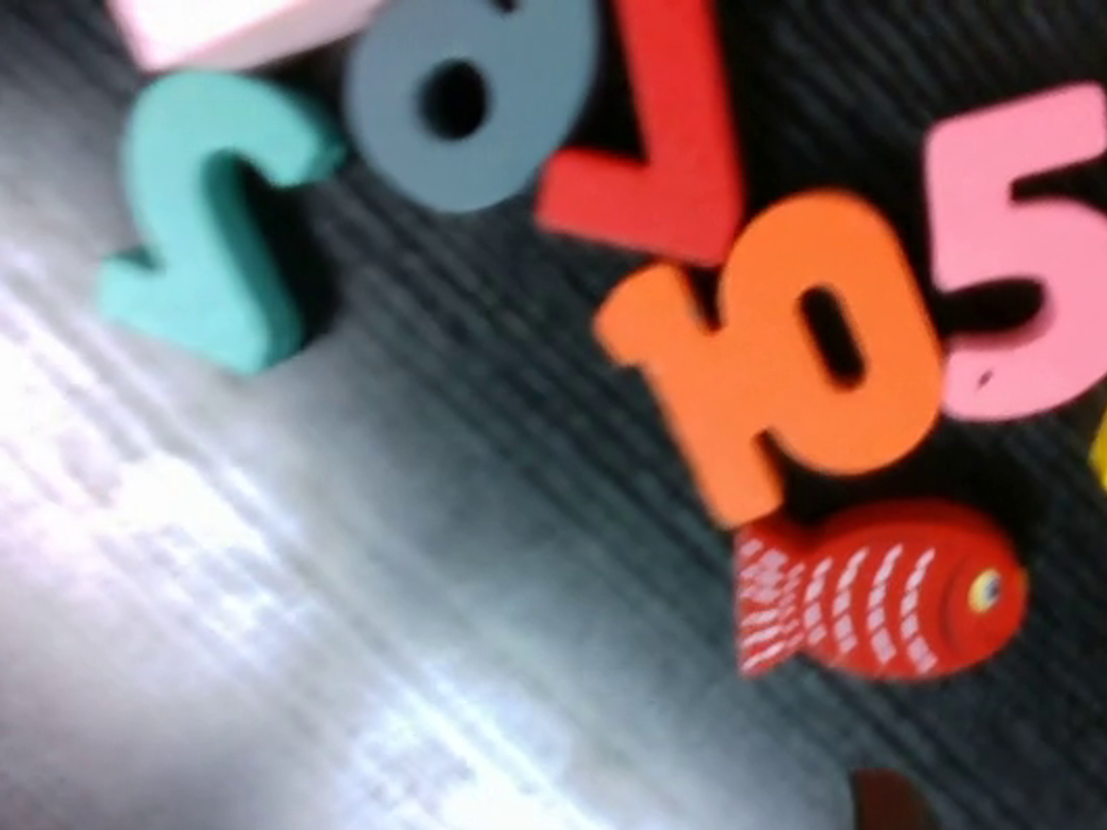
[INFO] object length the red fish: 0.039 meters
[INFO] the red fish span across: 0.024 meters
